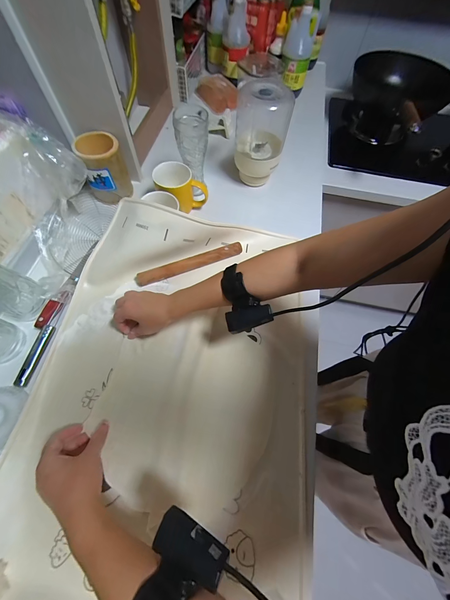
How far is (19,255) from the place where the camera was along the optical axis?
19.20 inches

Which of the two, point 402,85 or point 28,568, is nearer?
point 28,568

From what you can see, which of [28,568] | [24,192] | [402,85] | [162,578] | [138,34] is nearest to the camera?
[162,578]

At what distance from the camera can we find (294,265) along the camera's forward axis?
332 mm

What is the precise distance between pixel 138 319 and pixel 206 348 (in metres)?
0.130

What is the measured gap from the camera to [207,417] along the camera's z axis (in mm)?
399

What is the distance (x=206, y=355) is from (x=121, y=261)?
252mm

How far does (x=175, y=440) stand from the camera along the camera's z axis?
0.381 meters

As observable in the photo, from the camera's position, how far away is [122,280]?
0.503 meters

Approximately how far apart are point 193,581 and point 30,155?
0.639 m

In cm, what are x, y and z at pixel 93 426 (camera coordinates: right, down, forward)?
(-20.4, 19.7, 38.4)

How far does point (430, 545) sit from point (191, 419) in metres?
0.299

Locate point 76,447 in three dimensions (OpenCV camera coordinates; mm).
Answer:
(-219, 218, 364)

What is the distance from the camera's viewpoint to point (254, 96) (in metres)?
0.481

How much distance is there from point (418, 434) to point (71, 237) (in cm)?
61.7

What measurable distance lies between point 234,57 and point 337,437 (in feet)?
3.610

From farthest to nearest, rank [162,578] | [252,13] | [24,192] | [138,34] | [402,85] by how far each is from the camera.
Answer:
[402,85]
[252,13]
[138,34]
[24,192]
[162,578]

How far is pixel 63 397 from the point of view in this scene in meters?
0.414

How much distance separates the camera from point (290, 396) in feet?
1.383

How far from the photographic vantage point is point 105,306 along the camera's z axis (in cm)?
48.6

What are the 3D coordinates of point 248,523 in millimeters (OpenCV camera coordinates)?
(34, 314, 347)

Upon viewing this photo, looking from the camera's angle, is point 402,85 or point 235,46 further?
point 402,85

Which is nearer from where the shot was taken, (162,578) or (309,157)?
(162,578)
